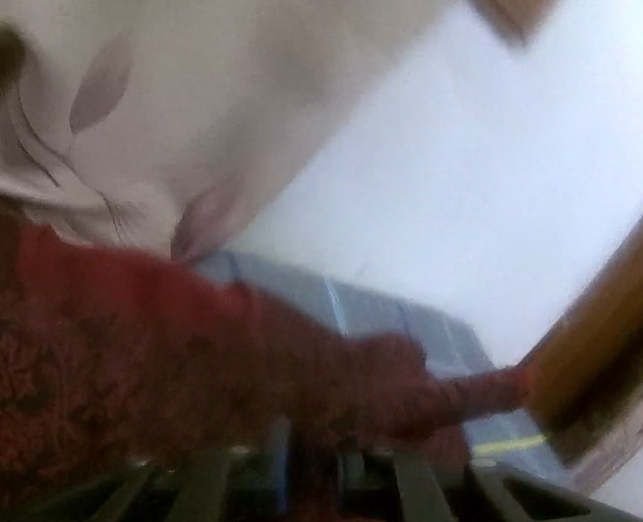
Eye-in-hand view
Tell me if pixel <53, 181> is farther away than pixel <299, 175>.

no

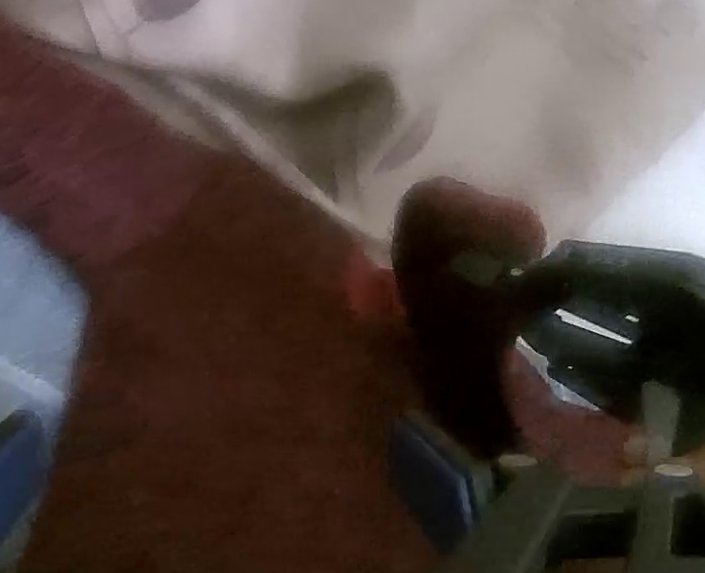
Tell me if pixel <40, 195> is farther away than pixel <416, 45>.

no

